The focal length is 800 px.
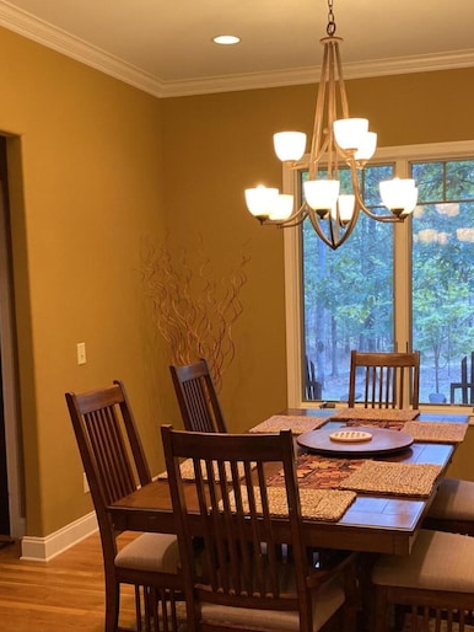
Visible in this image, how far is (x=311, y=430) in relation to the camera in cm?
355

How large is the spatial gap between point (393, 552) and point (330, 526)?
0.19m

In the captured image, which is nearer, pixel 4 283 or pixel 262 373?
pixel 4 283

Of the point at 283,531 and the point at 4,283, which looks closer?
the point at 283,531

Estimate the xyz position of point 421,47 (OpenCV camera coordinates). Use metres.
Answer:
(1.05, -1.52, 4.59)

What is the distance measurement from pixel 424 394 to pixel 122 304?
6.44ft

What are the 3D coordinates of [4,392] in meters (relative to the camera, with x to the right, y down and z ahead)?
(-1.28, 0.43, 4.45)

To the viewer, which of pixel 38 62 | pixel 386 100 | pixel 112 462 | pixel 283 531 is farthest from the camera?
pixel 386 100

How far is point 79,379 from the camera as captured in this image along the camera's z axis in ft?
14.6

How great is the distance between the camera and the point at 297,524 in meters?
2.26

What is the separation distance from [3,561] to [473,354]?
2.96m

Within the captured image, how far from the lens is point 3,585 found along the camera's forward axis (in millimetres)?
3841

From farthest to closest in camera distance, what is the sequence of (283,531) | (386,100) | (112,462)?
(386,100)
(112,462)
(283,531)

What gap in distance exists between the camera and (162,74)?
202 inches

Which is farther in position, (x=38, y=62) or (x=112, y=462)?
(x=38, y=62)

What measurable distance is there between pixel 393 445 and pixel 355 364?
127 centimetres

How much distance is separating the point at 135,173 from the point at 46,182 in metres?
1.00

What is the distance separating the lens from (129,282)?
4986 mm

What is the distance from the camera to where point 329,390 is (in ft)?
17.1

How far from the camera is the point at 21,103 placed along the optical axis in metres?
4.03

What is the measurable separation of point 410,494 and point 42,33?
9.78ft

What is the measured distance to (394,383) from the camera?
4.32 m

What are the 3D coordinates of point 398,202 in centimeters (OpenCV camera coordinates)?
(61, -43, 301)
